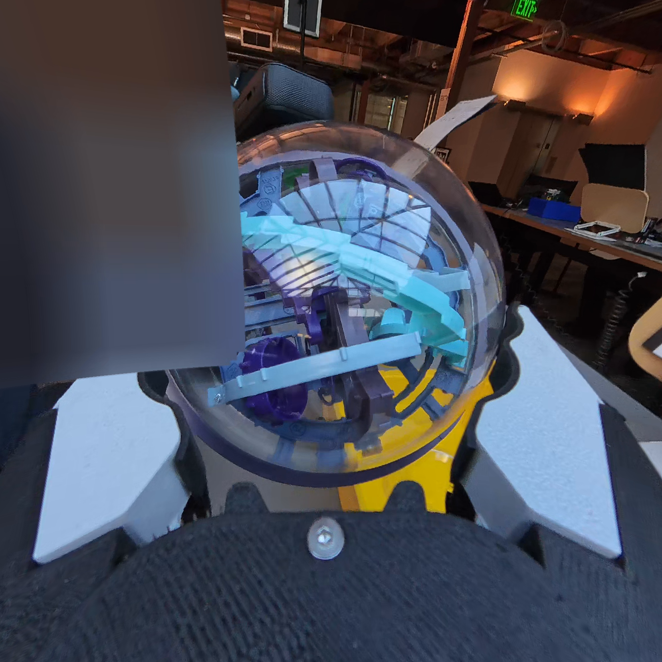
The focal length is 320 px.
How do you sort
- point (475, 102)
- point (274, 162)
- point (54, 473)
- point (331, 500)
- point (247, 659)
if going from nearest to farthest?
point (247, 659) < point (54, 473) < point (274, 162) < point (331, 500) < point (475, 102)

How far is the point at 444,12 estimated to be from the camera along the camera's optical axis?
4.090m

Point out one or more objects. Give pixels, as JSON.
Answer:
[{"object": "clear maze ball", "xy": [363, 296]}]

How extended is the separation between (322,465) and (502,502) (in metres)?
0.068

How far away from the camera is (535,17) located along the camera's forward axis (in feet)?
14.171

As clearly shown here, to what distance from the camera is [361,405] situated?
4.43 inches

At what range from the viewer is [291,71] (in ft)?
0.500

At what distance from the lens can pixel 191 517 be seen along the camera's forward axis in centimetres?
28.6

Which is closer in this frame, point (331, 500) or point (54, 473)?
point (54, 473)

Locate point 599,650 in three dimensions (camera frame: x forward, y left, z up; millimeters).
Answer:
(42, -33, -39)

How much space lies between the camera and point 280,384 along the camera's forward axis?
4.06 inches

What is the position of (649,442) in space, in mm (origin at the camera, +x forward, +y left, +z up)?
(449, -437, -152)

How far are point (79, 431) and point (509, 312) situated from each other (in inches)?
5.15

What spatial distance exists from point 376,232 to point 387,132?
4.2 cm

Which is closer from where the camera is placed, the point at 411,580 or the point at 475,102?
the point at 411,580

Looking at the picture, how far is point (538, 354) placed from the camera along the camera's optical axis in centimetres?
9.3

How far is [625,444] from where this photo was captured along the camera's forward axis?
0.070m

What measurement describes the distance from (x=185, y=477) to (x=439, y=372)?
0.277 feet
